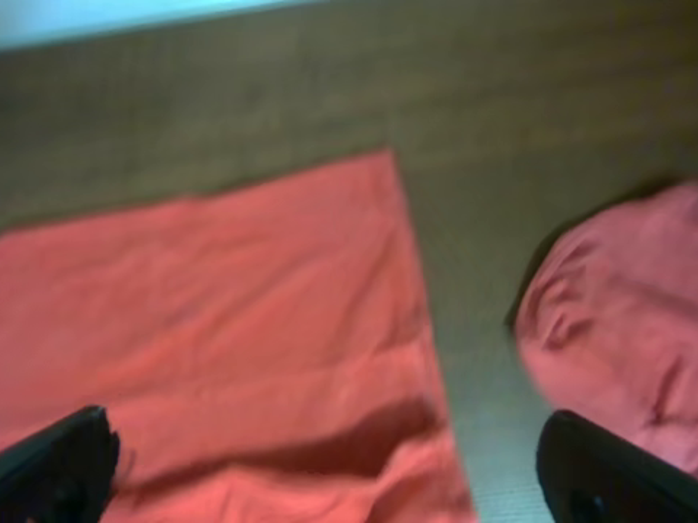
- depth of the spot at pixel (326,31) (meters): 0.354
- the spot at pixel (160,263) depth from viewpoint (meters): 0.328
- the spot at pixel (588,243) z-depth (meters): 0.338
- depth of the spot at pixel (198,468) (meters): 0.311
